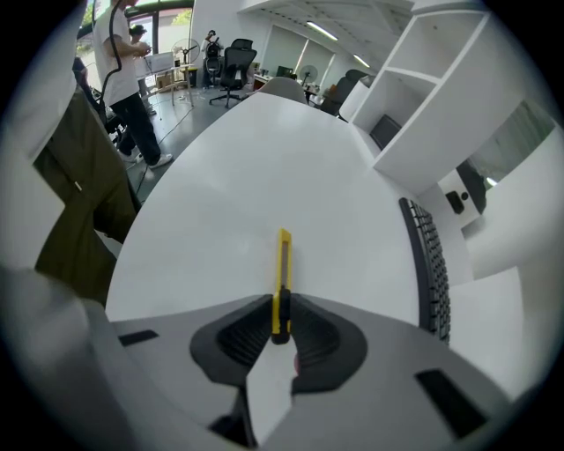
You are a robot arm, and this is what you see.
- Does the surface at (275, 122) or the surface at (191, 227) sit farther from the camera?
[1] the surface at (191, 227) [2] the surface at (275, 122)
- 2
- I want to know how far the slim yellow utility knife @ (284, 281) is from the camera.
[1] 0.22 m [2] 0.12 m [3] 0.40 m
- 2
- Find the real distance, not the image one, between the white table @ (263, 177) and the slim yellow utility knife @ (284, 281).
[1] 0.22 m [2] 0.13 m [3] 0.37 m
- 2
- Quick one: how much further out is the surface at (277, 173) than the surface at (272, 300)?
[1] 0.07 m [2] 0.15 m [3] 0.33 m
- 1
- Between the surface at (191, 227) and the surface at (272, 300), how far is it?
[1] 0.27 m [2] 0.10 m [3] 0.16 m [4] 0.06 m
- 2
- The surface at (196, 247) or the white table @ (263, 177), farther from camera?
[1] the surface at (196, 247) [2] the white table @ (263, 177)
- 2
